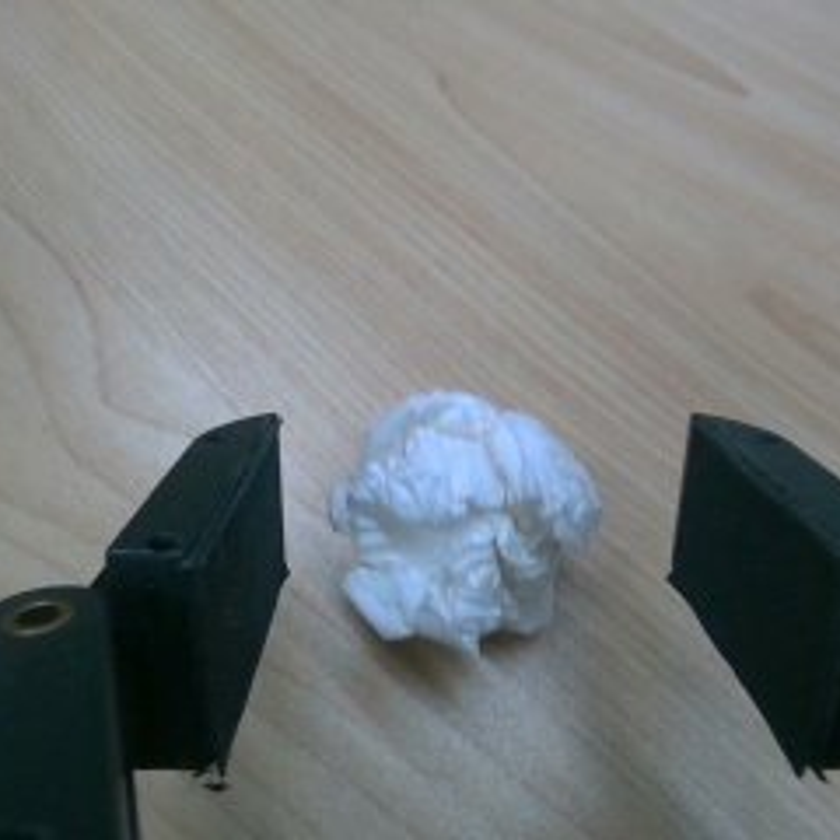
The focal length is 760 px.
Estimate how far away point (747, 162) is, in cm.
17.3
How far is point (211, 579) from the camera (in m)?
0.07
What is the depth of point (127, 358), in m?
0.14
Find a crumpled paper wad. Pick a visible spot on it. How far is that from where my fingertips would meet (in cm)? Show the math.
Where the fingertips would meet: pixel (478, 477), depth ≈ 11.2 cm
Crumpled paper wad: pixel (467, 519), depth ≈ 9.9 cm
Ahead = object depth - fingertip depth = 9.9 - 11.2 = -1.3 cm
Right of the fingertips ≈ -0.2 cm
Down from the fingertips ≈ 0.4 cm
Distance = √(ahead² + right² + down²) = √((-1.3)² + (-0.2)² + 0.4²) = 1.4 cm
